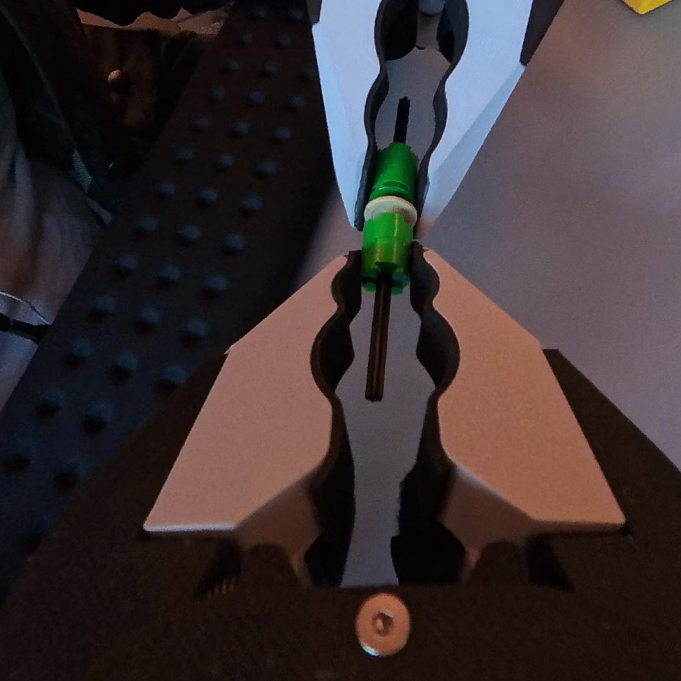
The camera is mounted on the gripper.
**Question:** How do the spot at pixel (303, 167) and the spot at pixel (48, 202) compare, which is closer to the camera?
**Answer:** spot at pixel (303, 167)

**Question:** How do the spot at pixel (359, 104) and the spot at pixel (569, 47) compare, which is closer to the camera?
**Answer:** spot at pixel (359, 104)

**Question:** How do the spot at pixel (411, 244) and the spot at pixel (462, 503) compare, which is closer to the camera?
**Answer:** spot at pixel (462, 503)

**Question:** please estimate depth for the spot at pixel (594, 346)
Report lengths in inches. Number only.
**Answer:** 7.6

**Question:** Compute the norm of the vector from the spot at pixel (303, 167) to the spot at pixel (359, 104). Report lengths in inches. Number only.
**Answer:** 3.4

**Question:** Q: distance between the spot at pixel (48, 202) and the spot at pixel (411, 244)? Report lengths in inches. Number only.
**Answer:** 10.6

